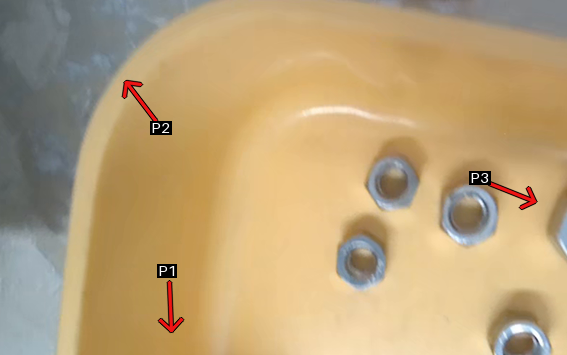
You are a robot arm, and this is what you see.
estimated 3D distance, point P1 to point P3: 12.9 centimeters.
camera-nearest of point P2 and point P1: Point P2.
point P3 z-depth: 15.5 centimeters.
